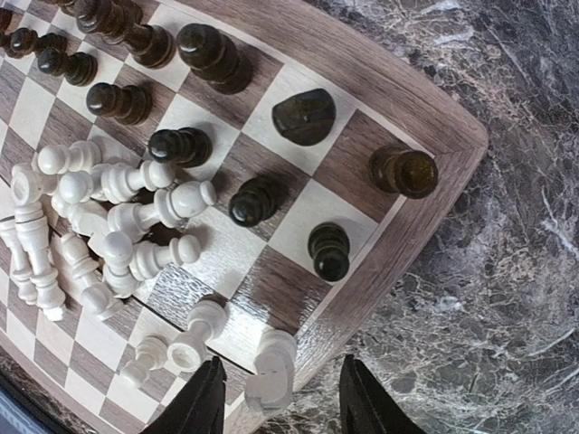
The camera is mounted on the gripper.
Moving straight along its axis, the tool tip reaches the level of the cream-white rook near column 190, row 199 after 3.4 centimeters.
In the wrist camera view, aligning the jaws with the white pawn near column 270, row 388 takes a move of 0.4 centimeters to the left and 0.1 centimeters down.
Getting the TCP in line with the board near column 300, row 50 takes 0.7 centimeters to the right and 9.8 centimeters up.
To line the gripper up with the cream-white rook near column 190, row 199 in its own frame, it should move 3.2 centimeters to the left and 4.8 centimeters up.
